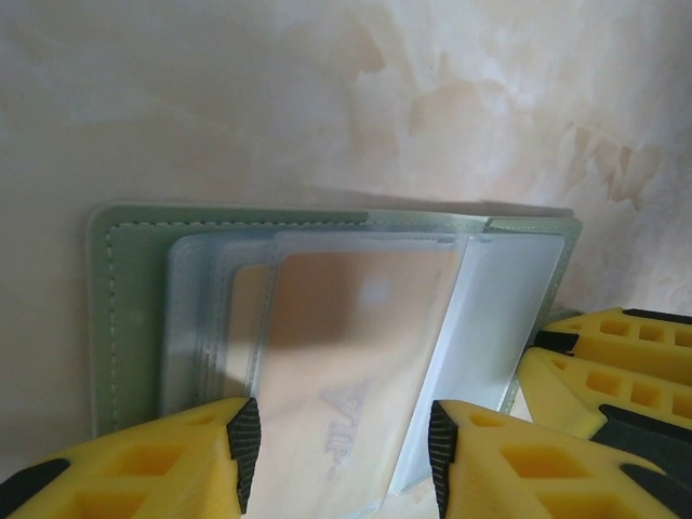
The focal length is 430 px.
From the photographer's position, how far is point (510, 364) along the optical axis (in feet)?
0.558

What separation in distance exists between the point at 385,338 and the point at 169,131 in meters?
0.076

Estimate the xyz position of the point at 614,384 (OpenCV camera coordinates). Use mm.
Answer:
(94, 41, 144)

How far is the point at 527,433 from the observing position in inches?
2.88

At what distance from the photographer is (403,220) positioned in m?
0.109

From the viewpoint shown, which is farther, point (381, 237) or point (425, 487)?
point (425, 487)

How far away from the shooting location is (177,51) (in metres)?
0.069

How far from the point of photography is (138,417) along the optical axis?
0.089 metres

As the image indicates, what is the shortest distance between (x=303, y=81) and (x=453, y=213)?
0.059 metres

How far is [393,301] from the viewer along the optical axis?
0.378 ft

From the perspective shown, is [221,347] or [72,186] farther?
[221,347]

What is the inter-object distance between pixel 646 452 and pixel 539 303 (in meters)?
0.058

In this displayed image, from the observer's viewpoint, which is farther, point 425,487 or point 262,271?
point 425,487

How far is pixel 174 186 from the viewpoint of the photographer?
0.252 ft

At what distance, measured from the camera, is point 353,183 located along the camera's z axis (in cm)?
9.8

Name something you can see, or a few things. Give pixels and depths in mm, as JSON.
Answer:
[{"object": "soft grey-green folding card holder", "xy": [119, 314], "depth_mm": 79}, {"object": "pale marbled tabletop", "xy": [324, 97], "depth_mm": 86}]

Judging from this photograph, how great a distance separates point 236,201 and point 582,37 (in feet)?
0.372

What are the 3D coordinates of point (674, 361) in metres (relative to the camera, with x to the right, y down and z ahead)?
(0.119, 0.035, 0.149)
